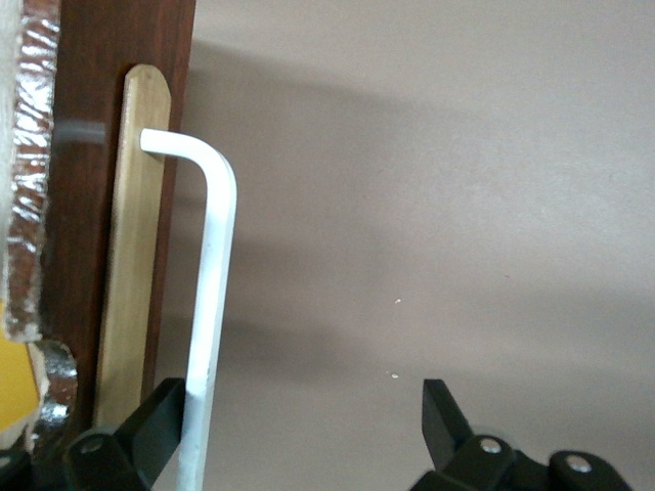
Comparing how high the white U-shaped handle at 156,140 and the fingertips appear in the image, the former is higher.
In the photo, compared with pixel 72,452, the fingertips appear higher.
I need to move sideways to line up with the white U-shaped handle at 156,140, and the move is 5.0 centimetres left.
